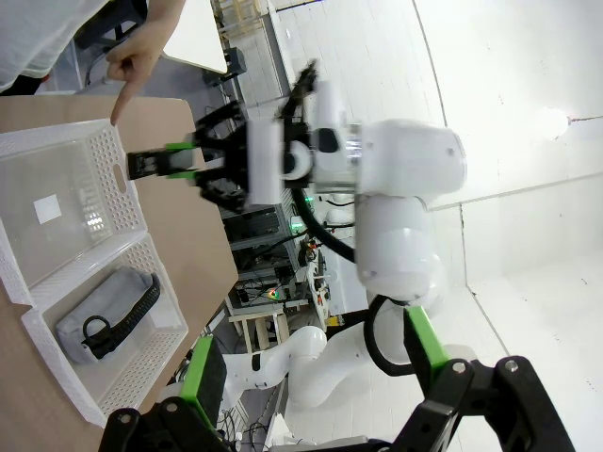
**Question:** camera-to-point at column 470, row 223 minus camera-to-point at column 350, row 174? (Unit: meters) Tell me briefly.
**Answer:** 3.70 m, approximately.

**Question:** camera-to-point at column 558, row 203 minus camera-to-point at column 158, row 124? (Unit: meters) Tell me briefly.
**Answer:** 2.89 m, approximately.

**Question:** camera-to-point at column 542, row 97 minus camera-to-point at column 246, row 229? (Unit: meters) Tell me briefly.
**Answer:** 0.50 m, approximately.

